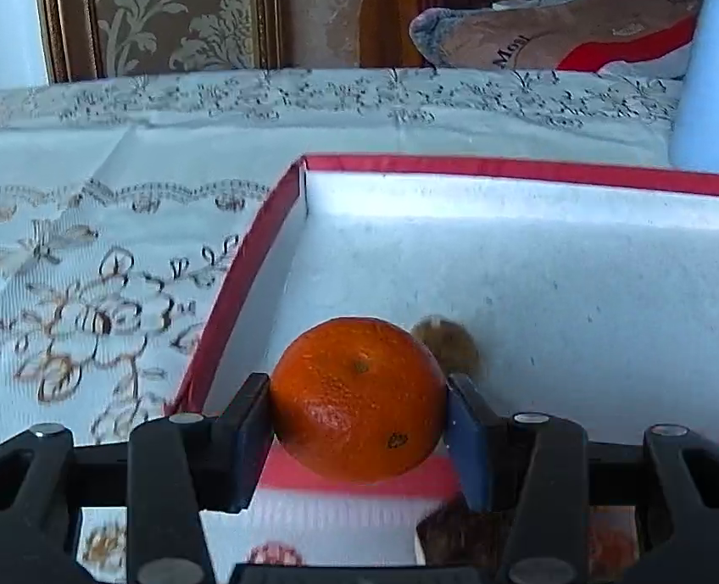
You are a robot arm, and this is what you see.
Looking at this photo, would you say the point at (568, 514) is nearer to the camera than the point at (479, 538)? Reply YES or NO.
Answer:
YES
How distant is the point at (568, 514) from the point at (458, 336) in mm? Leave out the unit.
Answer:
157
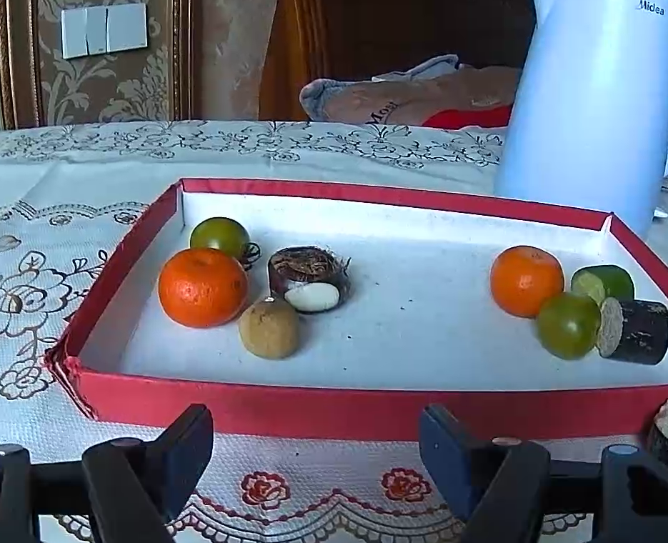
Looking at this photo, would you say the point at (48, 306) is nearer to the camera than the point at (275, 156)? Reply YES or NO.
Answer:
YES
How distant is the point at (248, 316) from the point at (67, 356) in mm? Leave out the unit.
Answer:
84
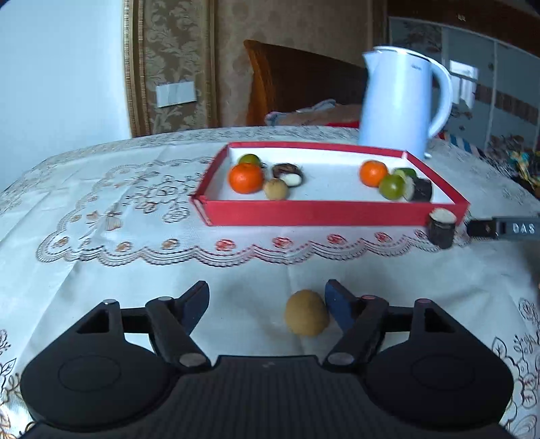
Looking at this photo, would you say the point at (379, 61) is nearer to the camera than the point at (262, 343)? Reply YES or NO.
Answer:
NO
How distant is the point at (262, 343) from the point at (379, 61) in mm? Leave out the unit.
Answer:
488
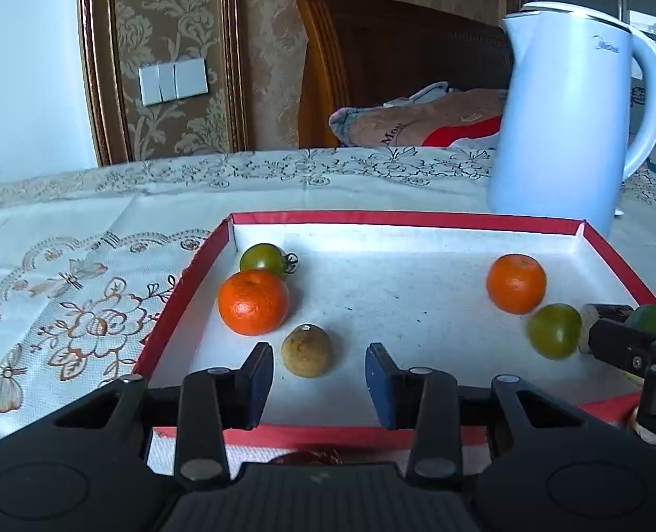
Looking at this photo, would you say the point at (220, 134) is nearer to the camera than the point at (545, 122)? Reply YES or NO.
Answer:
NO
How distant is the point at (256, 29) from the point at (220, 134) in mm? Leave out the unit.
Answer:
340
